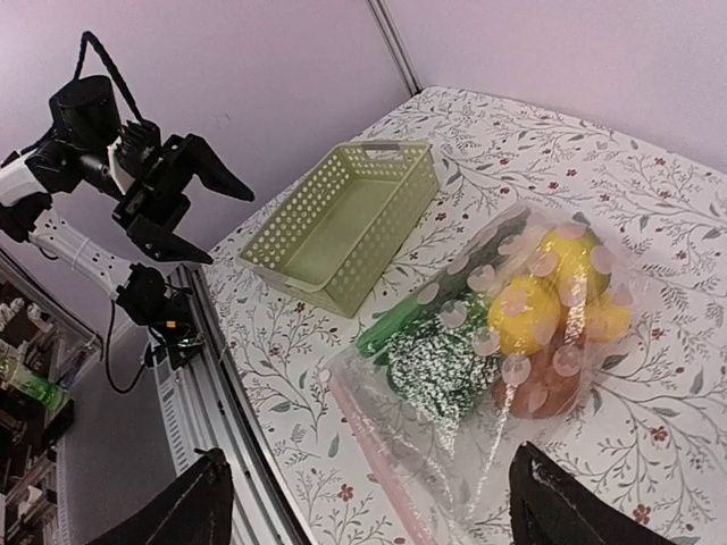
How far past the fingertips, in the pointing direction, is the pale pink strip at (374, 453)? approx. 197 mm
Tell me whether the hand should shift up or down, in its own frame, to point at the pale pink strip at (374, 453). down
